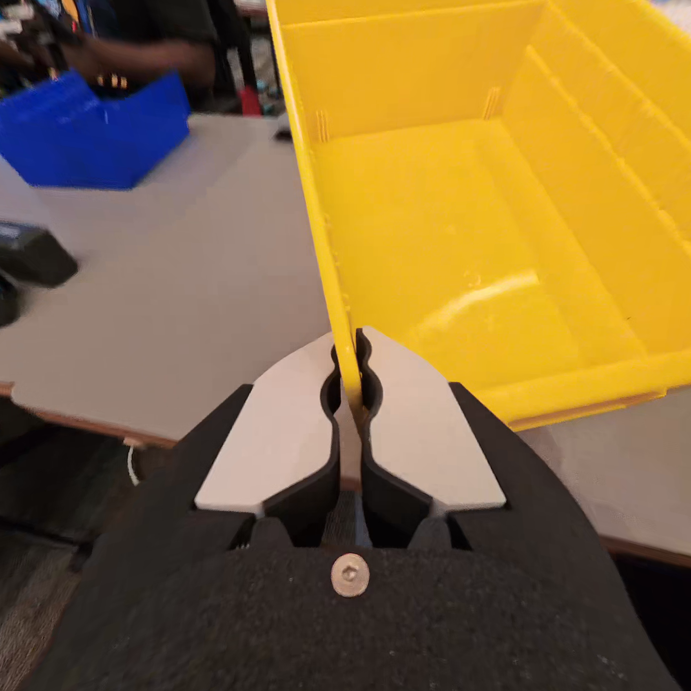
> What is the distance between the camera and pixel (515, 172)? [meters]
0.272 meters
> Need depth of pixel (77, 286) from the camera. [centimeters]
40.3 centimeters
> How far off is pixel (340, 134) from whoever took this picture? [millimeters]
286 millimeters
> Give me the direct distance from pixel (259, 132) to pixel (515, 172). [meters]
0.634 meters
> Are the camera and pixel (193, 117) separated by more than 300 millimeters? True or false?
True
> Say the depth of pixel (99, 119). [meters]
0.491 meters
